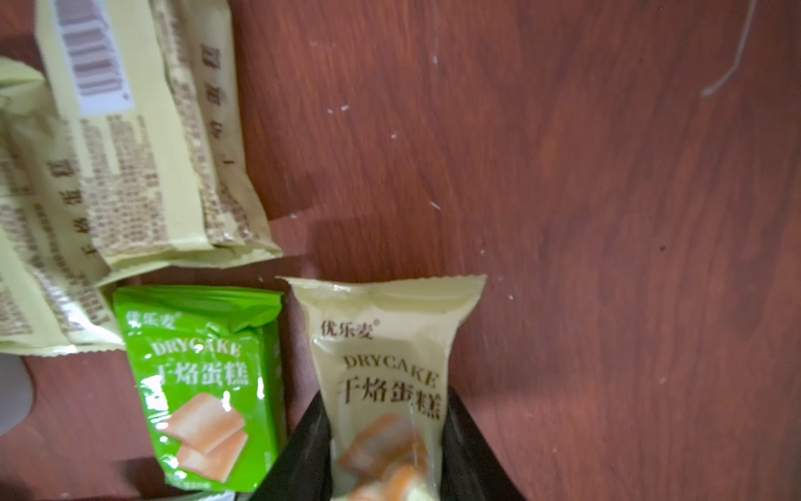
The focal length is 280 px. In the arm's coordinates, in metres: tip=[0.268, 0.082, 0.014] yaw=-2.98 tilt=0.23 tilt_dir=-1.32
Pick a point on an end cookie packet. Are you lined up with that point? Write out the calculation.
End cookie packet: pixel (198, 335)
Going straight down, the gripper lands at: (392, 396)
Gap right in the picture ≈ -0.055 m
Gap up in the picture ≈ 0.030 m
Picture right, in the arm's axes = (cos(yaw), sin(yaw)) = (cos(-2.98), sin(-2.98)) = (-0.987, -0.161)
Picture up, in the arm's axes = (-sin(yaw), cos(yaw)) = (0.161, -0.987)
Move = gap right × picture right + gap up × picture up = -0.055 × (-0.987, -0.161) + 0.030 × (0.161, -0.987) = (0.059, -0.021) m
Target = tip + move = (0.268, 0.082) + (0.059, -0.021) = (0.327, 0.061) m
Length of the move = √(0.059² + (-0.021)²) = 0.063 m
Lined up (within 0.02 m)? 0.063 ≥ 0.02, so no
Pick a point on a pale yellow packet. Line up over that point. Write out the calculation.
Pale yellow packet: pixel (357, 352)
Going straight down, the gripper lands at: (392, 396)
Gap right in the picture ≈ -0.008 m
Gap up in the picture ≈ 0.032 m
Picture right, in the arm's axes = (cos(yaw), sin(yaw)) = (cos(-2.98), sin(-2.98)) = (-0.987, -0.161)
Picture up, in the arm's axes = (-sin(yaw), cos(yaw)) = (0.161, -0.987)
Move = gap right × picture right + gap up × picture up = -0.008 × (-0.987, -0.161) + 0.032 × (0.161, -0.987) = (0.013, -0.030) m
Target = tip + move = (0.268, 0.082) + (0.013, -0.030) = (0.281, 0.052) m
Length of the move = √(0.013² + (-0.030)²) = 0.033 m
Lined up already (within 0.02 m)? 0.033 ≥ 0.02, so no
